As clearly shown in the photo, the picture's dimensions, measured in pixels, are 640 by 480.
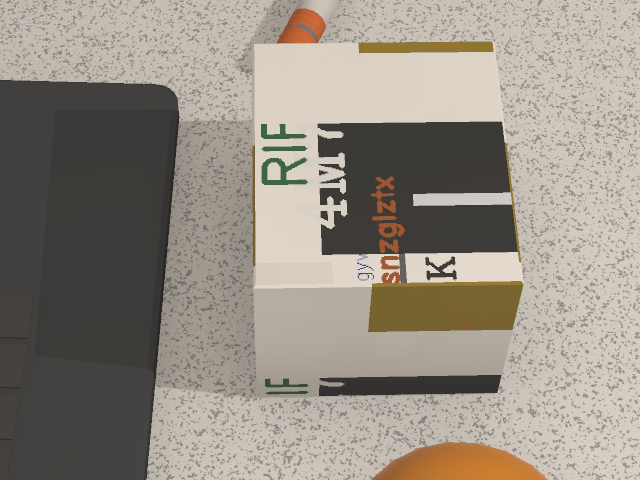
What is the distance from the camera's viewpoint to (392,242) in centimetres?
47.2

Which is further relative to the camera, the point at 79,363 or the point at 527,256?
the point at 527,256

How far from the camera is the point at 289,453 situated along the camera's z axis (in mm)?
510

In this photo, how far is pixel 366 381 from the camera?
51.3 cm

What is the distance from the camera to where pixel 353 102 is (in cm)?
50.2

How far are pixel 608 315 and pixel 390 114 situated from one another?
0.368 feet

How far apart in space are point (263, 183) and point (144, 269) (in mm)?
73

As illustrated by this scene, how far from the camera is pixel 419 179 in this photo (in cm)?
48.5

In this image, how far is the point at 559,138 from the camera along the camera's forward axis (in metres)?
0.585

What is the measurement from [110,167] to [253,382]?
3.89 inches

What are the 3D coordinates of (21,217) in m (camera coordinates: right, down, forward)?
(-0.107, -0.008, 0.546)

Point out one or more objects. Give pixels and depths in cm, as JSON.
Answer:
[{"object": "box", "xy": [381, 219], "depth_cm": 47.6}]

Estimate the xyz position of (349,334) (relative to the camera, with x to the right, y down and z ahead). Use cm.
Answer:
(0.9, 3.0, 48.7)

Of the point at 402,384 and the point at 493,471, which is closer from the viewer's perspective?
the point at 493,471

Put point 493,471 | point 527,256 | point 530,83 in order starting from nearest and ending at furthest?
point 493,471, point 527,256, point 530,83

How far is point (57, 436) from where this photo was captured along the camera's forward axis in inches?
19.62

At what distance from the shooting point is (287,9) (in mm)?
620

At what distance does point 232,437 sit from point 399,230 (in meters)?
0.096
